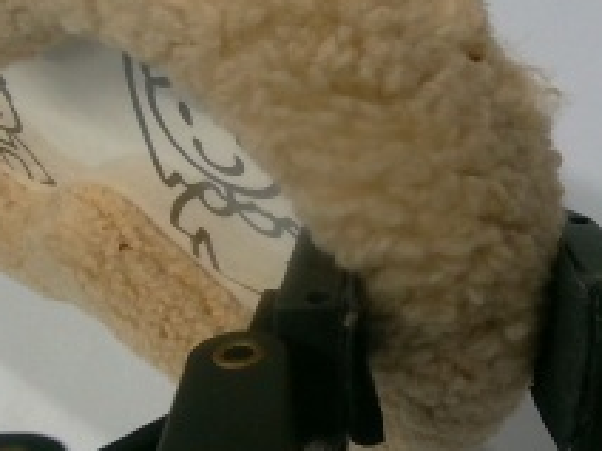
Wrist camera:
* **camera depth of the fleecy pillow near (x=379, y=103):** 3.0 in
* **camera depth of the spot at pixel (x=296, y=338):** 3.0 in
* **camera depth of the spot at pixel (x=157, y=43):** 3.2 in
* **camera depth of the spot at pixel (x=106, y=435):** 6.7 in
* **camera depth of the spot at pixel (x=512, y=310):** 3.2 in
